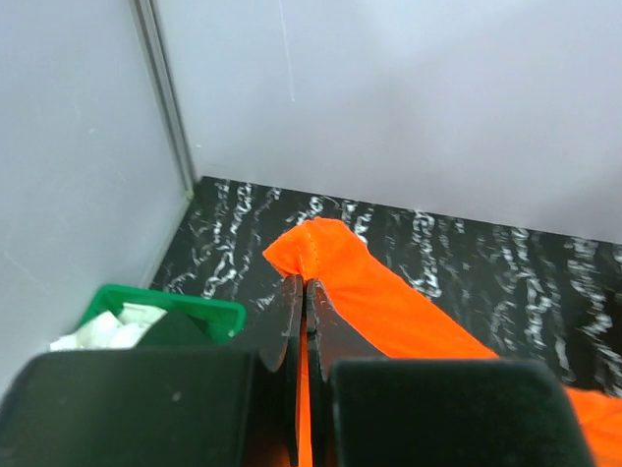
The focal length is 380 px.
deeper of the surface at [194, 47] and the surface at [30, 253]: the surface at [194, 47]
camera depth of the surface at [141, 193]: 69.7 centimeters
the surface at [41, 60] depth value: 43.4 centimeters
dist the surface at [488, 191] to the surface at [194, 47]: 61.8 centimeters
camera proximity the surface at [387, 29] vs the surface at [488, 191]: the surface at [387, 29]
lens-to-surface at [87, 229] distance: 56.7 centimeters
